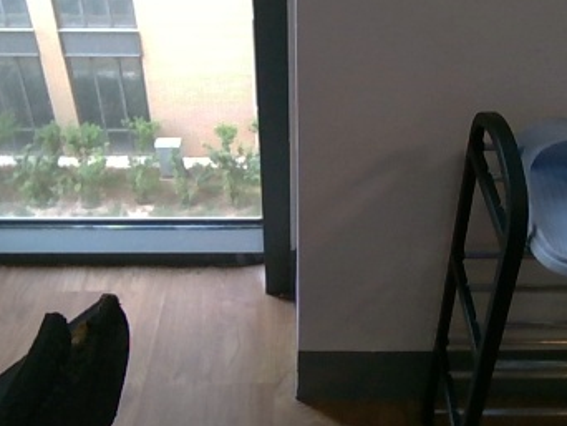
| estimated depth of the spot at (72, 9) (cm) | 103.7 |
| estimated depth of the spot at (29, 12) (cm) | 105.0 |
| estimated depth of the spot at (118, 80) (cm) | 110.4 |
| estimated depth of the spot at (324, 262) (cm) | 78.6 |
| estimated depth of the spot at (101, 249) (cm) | 127.2 |
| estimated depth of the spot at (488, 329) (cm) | 56.1 |
